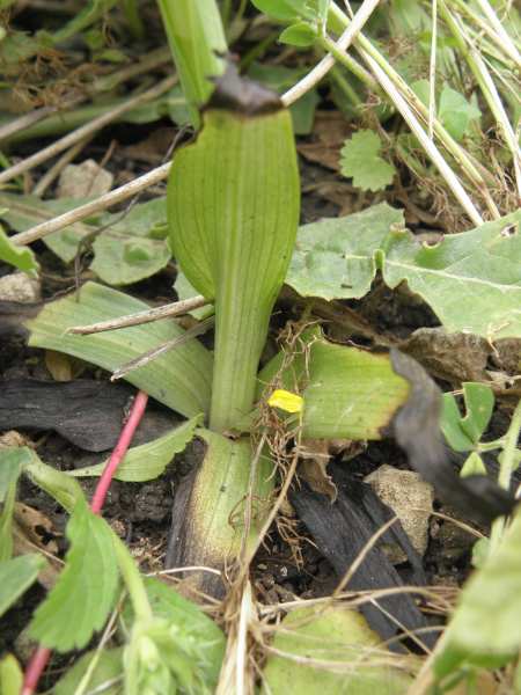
**Width of the broad green leaf seen at x=244, y=239 please.**
about 2.5 centimetres

**In actual size, not how it looks in the picture, is the broad green leaf seen at x=244, y=239 or the small stone seen at x=404, y=505 bigger?**
the broad green leaf

**Measure the red plant stem seen at x=95, y=507 to the small stone seen at x=404, y=505, straight line.**
about 6.9 centimetres

**In this picture, how far from the camera is the red plant stem seen at x=95, y=507?**
about 26.6 centimetres

**Depth of the broad green leaf seen at x=244, y=239 from the viewer?**
about 26.1 centimetres

